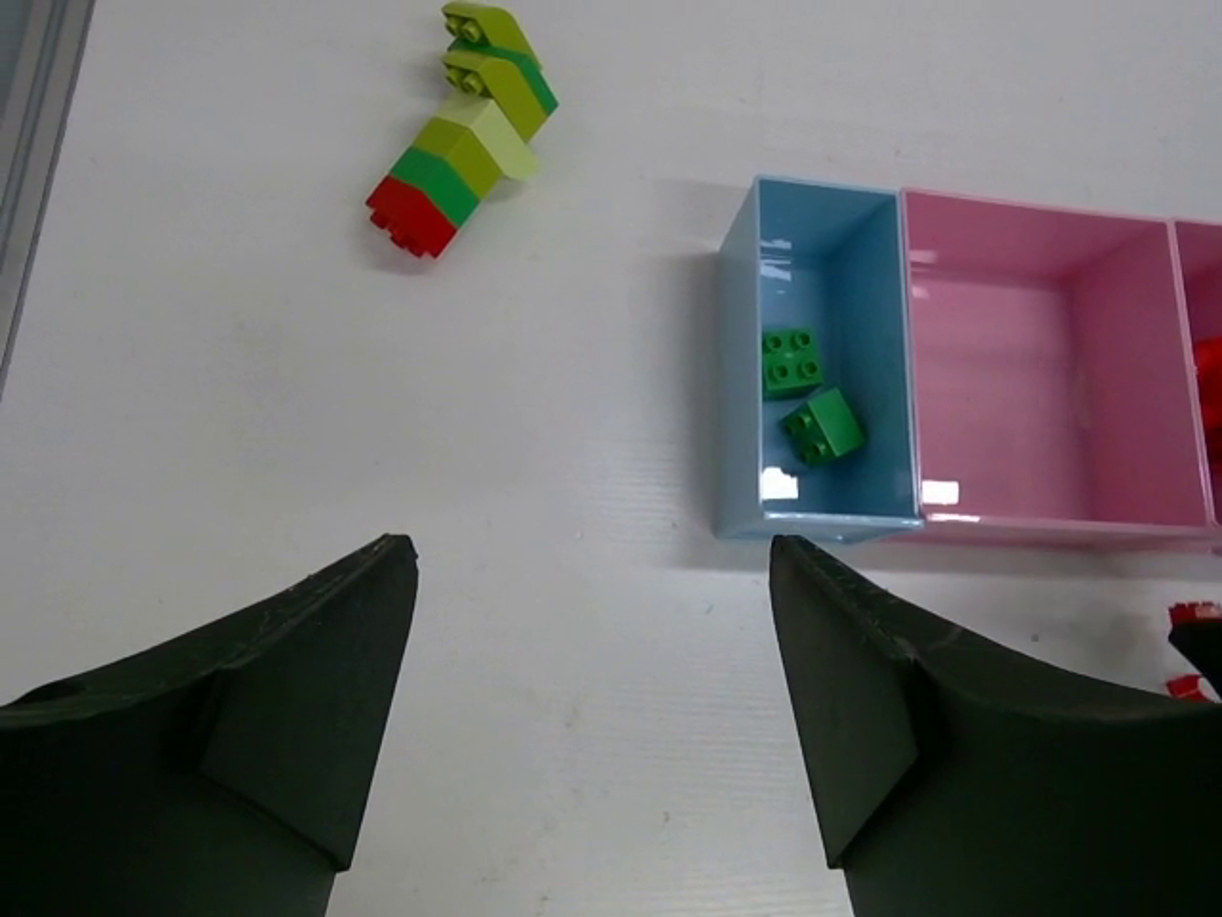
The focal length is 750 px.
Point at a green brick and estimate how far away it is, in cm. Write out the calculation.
Pixel: (791, 358)
Edges: (790, 329), (794, 396)
Span in pixels = √((794 − 790)² + (396 − 329)²) = 67 px
Actual span ≈ 3.7 cm
Depth = focal length × actual span / span in pixels = 750 × 3.7 / 67 = 41.4 cm
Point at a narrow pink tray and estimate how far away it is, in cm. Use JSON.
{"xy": [1058, 415], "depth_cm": 42.7}
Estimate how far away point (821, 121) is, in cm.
45.1
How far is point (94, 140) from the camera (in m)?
0.385
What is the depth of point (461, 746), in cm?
34.7
